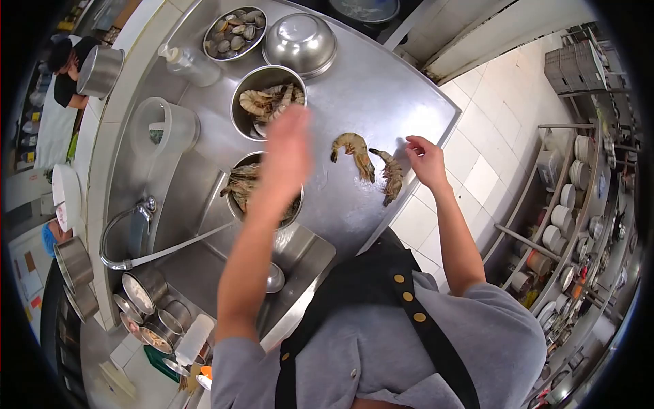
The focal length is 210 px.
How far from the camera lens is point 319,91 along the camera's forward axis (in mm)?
451

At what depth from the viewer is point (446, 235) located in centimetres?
37.1

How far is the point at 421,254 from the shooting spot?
1343 millimetres

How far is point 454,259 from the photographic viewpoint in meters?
0.35

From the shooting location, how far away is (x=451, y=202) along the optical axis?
36.6 cm

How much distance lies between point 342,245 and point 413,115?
375 mm

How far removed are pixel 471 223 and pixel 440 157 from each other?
144.8 centimetres

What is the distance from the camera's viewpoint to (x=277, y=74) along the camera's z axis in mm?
398

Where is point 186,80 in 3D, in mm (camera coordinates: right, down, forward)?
(-373, -310, 393)

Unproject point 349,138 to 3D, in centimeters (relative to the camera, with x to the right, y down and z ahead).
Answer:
(4.7, -13.7, 46.3)

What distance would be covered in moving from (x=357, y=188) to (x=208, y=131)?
1.356ft

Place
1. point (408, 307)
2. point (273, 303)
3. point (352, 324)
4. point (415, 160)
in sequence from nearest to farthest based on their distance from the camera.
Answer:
point (408, 307)
point (352, 324)
point (415, 160)
point (273, 303)

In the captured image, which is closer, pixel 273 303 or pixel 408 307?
pixel 408 307

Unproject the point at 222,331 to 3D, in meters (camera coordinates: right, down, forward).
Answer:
(-0.170, 0.213, 0.259)

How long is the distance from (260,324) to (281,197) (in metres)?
0.69

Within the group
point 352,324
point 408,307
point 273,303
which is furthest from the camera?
point 273,303

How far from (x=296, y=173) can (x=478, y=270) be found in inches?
15.39

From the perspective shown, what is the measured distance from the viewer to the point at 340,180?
49.6 centimetres

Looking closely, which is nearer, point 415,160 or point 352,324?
point 352,324

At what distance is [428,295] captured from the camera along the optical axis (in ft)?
0.89

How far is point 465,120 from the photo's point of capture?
1.24 m

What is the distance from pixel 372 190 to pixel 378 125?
6.15 inches
